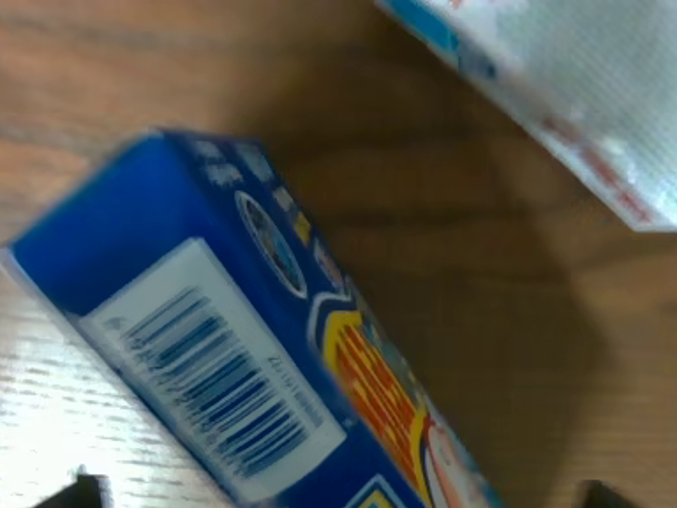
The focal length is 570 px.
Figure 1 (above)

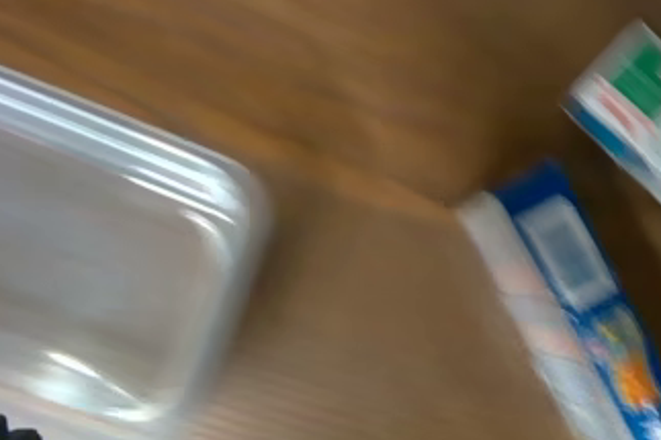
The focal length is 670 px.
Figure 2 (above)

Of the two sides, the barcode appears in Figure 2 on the right.
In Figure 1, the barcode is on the left.
